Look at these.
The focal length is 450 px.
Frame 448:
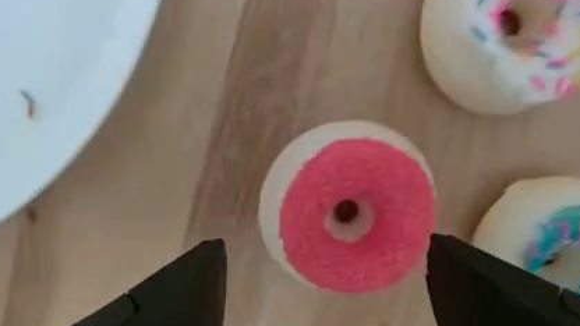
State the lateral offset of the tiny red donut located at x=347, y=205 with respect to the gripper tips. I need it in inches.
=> right: 0.3 inches
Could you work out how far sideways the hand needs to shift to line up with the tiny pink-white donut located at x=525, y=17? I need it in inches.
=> right: 2.3 inches
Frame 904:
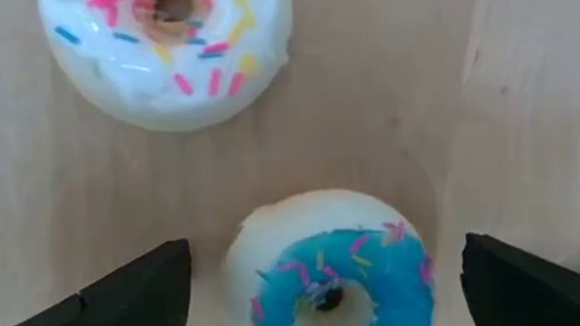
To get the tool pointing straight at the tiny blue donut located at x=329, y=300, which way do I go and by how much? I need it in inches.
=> right: 0.0 inches, down: 0.3 inches
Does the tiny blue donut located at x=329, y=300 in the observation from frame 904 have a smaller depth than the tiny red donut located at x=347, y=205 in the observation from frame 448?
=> yes
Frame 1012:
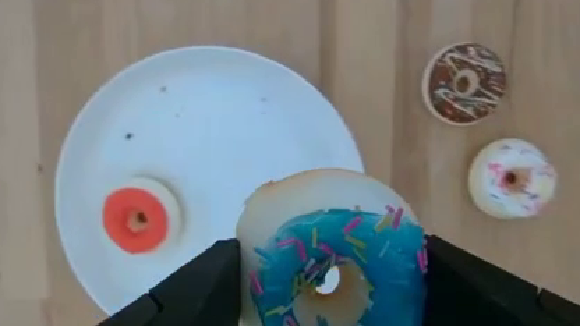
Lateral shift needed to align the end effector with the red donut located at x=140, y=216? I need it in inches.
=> left: 3.9 inches
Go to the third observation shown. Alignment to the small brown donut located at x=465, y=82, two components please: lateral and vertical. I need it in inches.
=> right: 3.8 inches, up: 0.5 inches
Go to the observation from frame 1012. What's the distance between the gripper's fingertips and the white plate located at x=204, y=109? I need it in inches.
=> approx. 7.7 inches
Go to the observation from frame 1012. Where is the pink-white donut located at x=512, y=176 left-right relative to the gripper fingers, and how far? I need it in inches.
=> right: 5.0 inches
